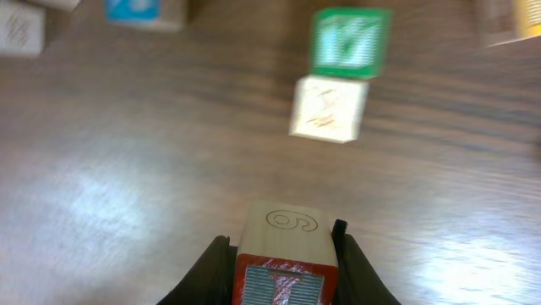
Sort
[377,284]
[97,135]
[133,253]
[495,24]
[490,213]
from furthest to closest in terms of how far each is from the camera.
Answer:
[133,253]
[97,135]
[490,213]
[495,24]
[377,284]

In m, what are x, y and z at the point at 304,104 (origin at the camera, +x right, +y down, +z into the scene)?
(0.019, -0.024, 0.143)

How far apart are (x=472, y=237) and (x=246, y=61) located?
0.181 meters

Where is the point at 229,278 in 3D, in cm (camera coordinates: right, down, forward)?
(-1.1, 3.6, 7.9)

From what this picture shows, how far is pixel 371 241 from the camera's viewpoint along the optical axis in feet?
0.613

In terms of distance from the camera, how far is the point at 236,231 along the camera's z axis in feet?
0.684

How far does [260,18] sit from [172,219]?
0.528 ft

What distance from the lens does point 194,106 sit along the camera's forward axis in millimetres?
189

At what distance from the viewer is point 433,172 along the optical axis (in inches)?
6.55

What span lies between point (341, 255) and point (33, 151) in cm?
27.1

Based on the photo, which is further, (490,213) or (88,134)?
(88,134)

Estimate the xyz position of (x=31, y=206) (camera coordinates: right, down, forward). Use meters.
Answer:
(-0.217, 0.050, 0.249)

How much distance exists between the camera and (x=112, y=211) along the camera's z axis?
23.0cm

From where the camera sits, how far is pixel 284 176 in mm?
188

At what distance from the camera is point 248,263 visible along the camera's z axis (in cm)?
7.7

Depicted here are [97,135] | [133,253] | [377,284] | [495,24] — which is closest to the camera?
[377,284]

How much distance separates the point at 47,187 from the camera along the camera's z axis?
0.239 metres

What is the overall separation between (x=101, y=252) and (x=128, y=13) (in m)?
0.206

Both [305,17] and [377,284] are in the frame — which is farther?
[305,17]

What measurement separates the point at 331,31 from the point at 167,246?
20.2 centimetres

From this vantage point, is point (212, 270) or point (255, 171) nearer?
point (212, 270)

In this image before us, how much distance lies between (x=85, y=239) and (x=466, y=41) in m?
0.320

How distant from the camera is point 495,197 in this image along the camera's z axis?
0.532 ft
